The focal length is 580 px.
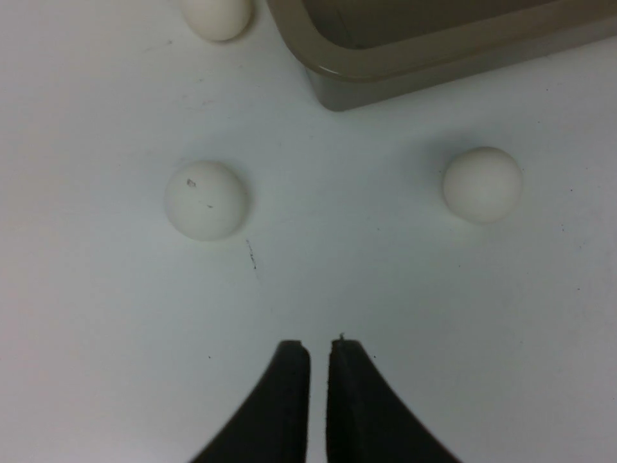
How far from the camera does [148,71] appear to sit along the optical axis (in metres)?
0.336

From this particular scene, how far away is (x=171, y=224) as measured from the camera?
305mm

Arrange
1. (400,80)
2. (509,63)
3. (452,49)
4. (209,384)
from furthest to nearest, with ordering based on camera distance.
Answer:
(509,63)
(400,80)
(209,384)
(452,49)

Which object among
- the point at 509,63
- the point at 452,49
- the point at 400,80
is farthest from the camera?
the point at 509,63

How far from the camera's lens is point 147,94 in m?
0.330

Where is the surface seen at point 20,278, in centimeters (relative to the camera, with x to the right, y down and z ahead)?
(-14.2, 2.3, 28.7)

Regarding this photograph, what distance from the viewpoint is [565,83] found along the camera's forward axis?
368 mm

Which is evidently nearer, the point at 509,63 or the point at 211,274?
the point at 211,274

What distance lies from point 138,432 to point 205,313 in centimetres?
6.3

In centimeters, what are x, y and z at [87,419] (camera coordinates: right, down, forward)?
(-10.2, 8.7, 26.8)

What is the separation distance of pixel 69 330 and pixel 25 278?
0.114 feet

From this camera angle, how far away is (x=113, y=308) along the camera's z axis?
0.287m

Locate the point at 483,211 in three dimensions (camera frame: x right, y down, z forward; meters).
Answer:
(0.090, -0.010, 0.299)

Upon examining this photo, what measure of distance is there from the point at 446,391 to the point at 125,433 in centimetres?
15.6

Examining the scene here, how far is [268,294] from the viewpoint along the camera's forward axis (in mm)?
299

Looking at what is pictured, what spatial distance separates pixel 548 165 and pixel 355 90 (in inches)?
5.11

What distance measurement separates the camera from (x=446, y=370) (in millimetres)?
296

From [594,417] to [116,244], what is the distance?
260mm

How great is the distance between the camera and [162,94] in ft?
1.087

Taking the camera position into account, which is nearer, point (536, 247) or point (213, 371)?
point (213, 371)

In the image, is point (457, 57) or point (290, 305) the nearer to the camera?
point (457, 57)

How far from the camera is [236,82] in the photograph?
13.37 inches

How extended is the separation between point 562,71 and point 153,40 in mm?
253
